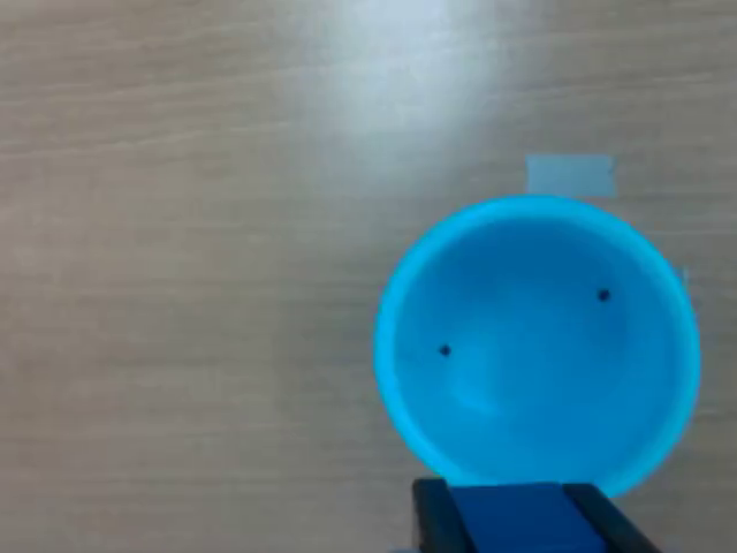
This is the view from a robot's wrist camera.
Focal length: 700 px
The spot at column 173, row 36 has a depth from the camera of 312 mm.
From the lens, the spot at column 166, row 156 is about 318 mm away.
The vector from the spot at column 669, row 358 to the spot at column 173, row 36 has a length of 240 mm.
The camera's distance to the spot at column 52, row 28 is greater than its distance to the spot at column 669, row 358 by 100 mm.
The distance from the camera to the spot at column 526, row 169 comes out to 289 mm.
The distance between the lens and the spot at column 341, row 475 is 315 mm.
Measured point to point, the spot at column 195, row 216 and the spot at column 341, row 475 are 134 mm apart.
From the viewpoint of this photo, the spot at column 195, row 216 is 318 mm away.
